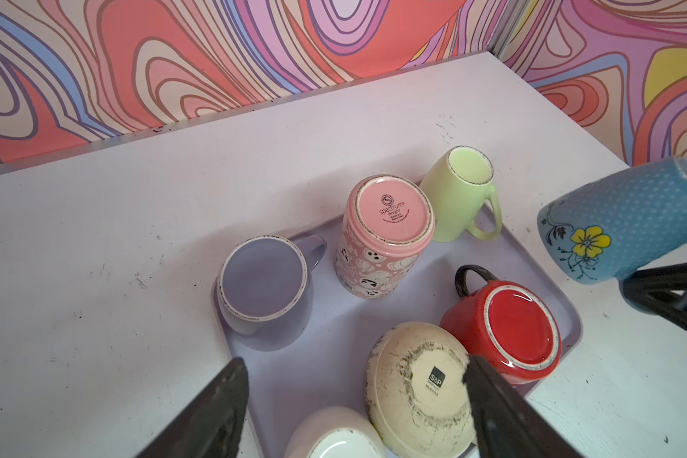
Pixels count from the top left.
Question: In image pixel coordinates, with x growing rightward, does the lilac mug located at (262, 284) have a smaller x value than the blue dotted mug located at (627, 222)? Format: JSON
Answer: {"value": "yes"}

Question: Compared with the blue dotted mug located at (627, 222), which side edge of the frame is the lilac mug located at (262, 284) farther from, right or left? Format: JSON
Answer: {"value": "right"}

